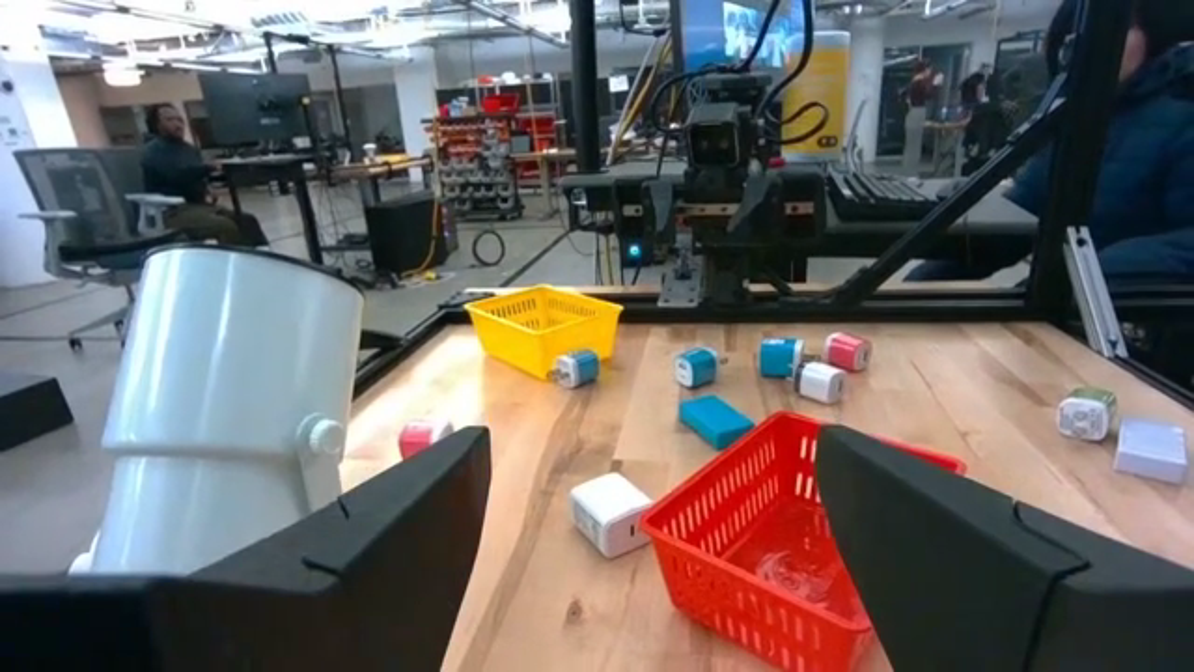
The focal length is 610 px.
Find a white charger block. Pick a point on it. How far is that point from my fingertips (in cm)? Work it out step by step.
Where the fingertips would meet: pixel (658, 447), depth ≈ 11.0 cm
White charger block: pixel (610, 503), depth ≈ 36.4 cm
Forward = object depth - fingertip depth = 36.4 - 11.0 = 25.4 cm
Right of the fingertips ≈ -0.5 cm
Down from the fingertips ≈ 7.8 cm
Distance = √(forward² + right² + down²) = √(25.4² + (-0.5)² + 7.8²) = 26.6 cm
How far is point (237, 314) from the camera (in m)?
0.28
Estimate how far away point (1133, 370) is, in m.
0.55
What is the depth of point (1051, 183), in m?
0.64
